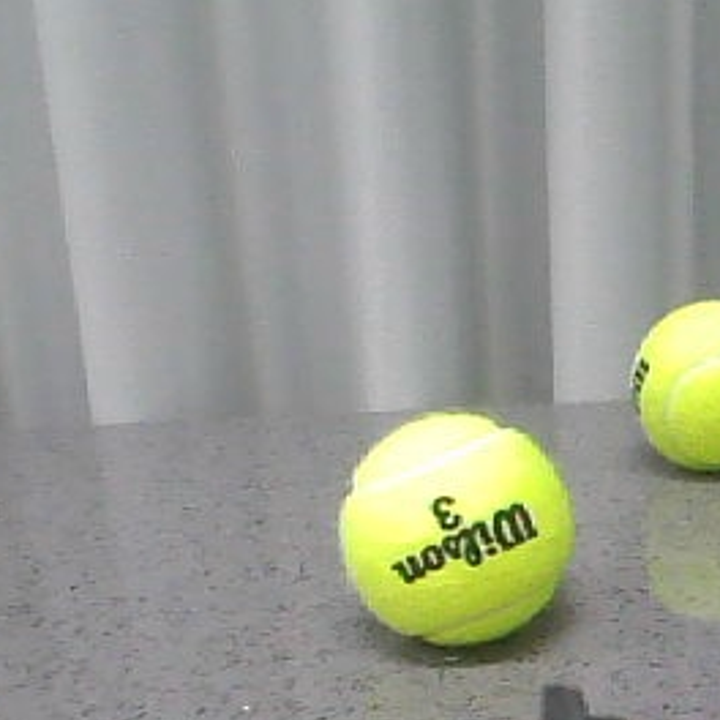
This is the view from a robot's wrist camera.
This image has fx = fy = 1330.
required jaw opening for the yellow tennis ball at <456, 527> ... 6 centimeters
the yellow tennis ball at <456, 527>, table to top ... 6 centimeters
